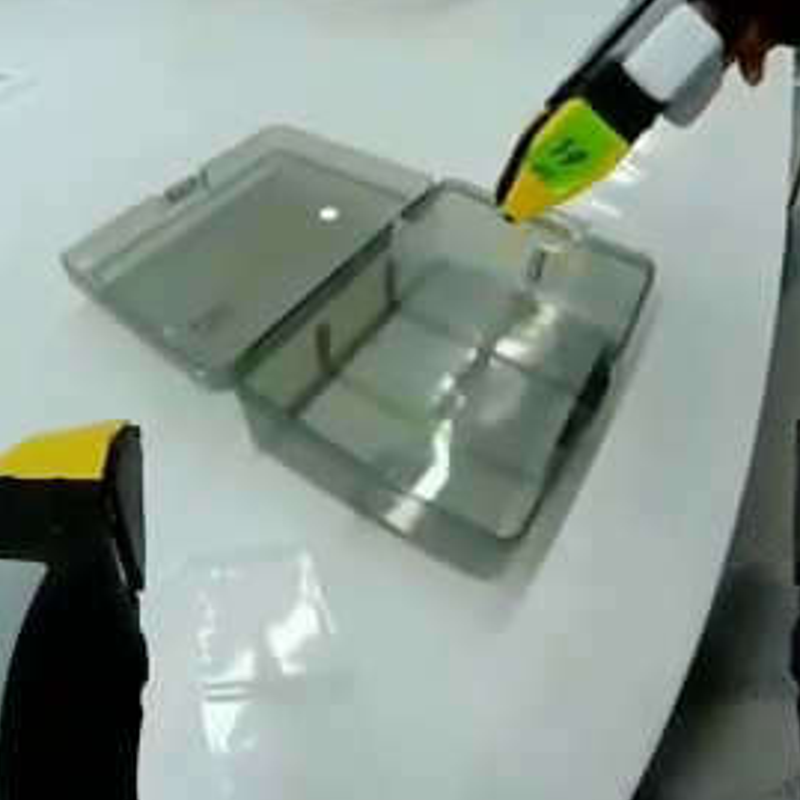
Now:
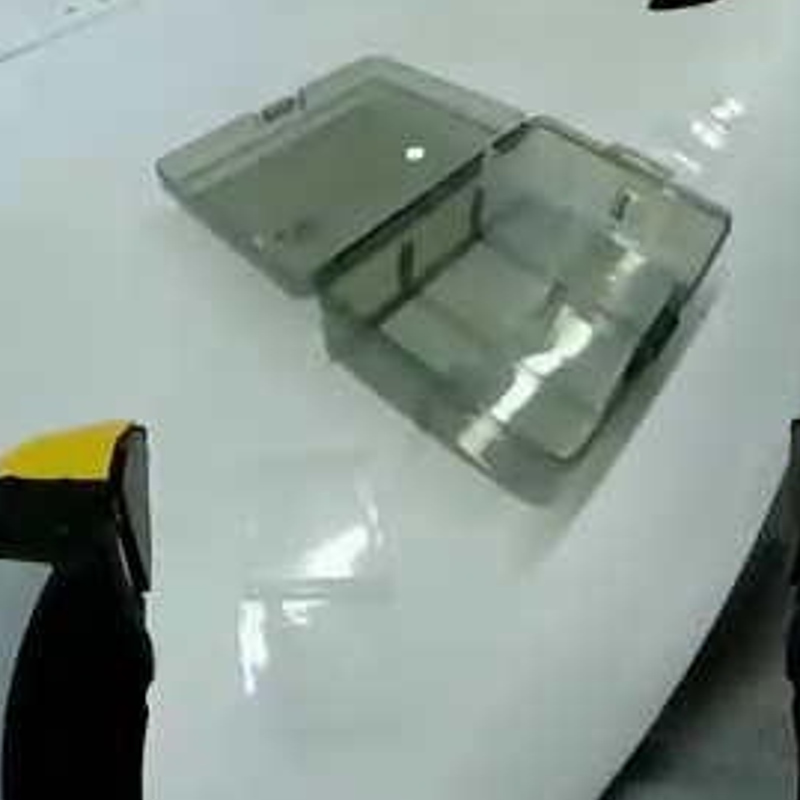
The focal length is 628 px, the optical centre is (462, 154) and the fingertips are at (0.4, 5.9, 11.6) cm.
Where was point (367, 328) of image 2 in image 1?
[288, 419]
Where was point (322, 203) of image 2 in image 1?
[234, 287]
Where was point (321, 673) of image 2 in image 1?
[290, 765]
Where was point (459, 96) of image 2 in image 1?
[364, 163]
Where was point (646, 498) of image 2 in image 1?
[595, 567]
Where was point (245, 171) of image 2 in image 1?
[153, 257]
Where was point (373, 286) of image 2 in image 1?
[291, 373]
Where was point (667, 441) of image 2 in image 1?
[610, 504]
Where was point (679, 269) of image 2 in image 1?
[605, 323]
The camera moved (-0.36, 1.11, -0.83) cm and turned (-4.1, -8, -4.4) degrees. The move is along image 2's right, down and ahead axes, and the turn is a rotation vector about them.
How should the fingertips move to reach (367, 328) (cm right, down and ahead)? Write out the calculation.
Match in image 1: (288, 419)
Lens distortion: too large to triangulate
Estimated depth ~ 20.8 cm
Right of the camera ~ -3.3 cm
Down from the camera ~ 6.0 cm
Offset = (right, down, depth) - fingertips = (-3.3, 6.0, 20.8) - (0.4, 5.9, 11.6) = (-3.7, 0.1, 9.2) cm
If I closed now, would that point be between the fingertips? no
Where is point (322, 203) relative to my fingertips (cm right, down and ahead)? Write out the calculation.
Match in image 1: (234, 287)
Lens distortion: too large to triangulate
Estimated depth ~ 28.1 cm
Right of the camera = (x - centre x) * depth / focal length = (322 - 462) * 28.1 / 628 = -6.3 cm
Down from the camera = (y - centre y) * depth / focal length = (203 - 154) * 28.1 / 628 = 2.2 cm
Offset = (right, down, depth) - fingertips = (-6.3, 2.2, 28.1) - (0.4, 5.9, 11.6) = (-6.7, -3.7, 16.5) cm
If I closed now, would that point be between the fingertips? no
